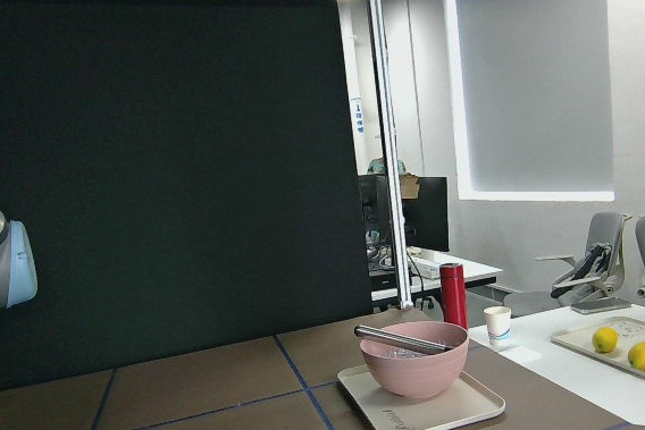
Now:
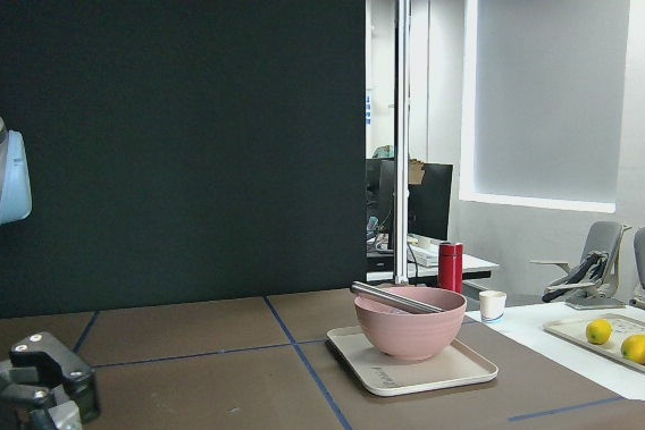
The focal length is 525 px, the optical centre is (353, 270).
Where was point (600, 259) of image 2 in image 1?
[603, 251]
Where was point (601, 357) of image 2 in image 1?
[609, 367]
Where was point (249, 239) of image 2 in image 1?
[254, 282]
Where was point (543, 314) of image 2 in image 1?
[550, 323]
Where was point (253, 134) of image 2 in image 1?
[248, 180]
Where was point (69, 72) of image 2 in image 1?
[64, 142]
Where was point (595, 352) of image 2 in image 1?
[603, 361]
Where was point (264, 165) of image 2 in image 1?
[260, 208]
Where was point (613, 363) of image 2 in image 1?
[621, 372]
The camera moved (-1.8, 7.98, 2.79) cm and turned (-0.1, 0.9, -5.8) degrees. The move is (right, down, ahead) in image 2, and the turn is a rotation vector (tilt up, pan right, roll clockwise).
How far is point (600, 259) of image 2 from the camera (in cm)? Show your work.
Match in image 1: (603, 251)
Lens distortion: small
Without the rotation = (603, 251) rotated by (0.1, -0.9, 5.8) degrees = (594, 275)
Parallax in y = 275 − 259 = 16 px
Pixels from centre = 275 − 270 = 5 px
Depth = (focal length × move down − pixels from centre × move ahead) / parallax = (525 × 7.98 − 5 × 2.79) / 16 = (4189.5 − 13.95) / 16 = 4175.55 / 16 = 261.0 cm
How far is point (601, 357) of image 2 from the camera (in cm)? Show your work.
Match in image 1: (609, 367)
Lens distortion: small
Without the rotation = (609, 367) rotated by (0.1, -0.9, 5.8) degrees = (588, 390)
Parallax in y = 390 − 357 = 33 px
Pixels from centre = 390 − 270 = 120 px
Depth = (focal length × move down − pixels from centre × move ahead) / parallax = (525 × 7.98 − 120 × 2.79) / 33 = (4189.5 − 334.8) / 33 = 3854.7 / 33 = 116.8 cm
